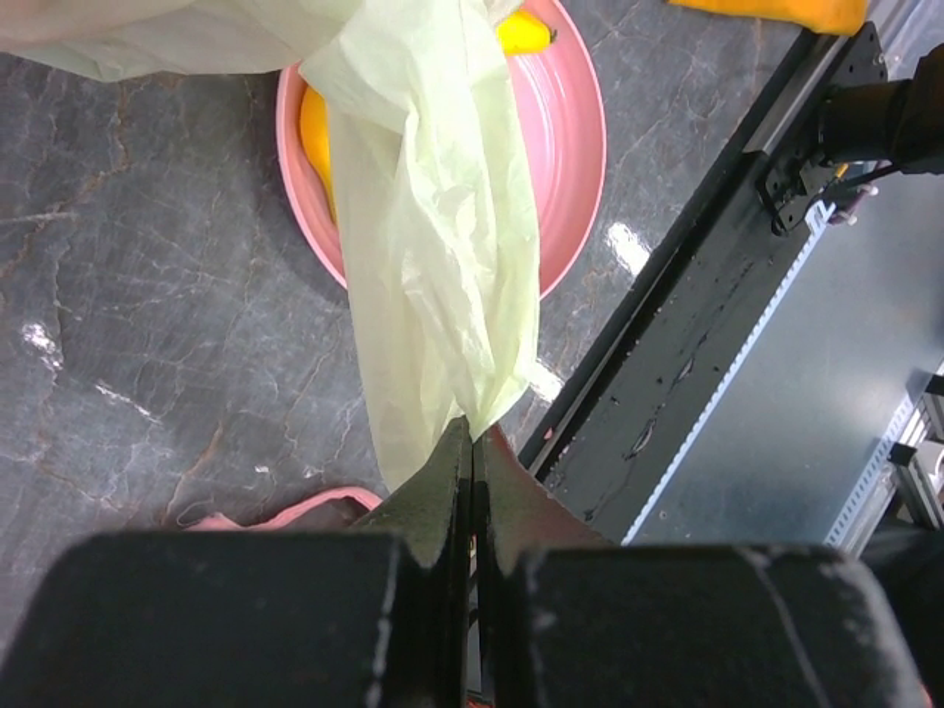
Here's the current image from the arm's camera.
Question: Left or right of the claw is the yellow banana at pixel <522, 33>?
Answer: Right.

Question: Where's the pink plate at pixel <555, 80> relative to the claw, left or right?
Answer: Right.

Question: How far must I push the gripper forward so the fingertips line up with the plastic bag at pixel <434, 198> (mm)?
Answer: Approximately 35 mm.

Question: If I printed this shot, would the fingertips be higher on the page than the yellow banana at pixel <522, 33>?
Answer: No.

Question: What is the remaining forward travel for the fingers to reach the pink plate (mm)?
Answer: Approximately 262 mm.

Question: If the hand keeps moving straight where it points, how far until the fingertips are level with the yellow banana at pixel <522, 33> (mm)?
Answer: Approximately 248 mm.

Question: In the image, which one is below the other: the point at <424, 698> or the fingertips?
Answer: The point at <424, 698>.

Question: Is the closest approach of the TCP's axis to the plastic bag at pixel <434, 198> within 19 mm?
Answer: No.

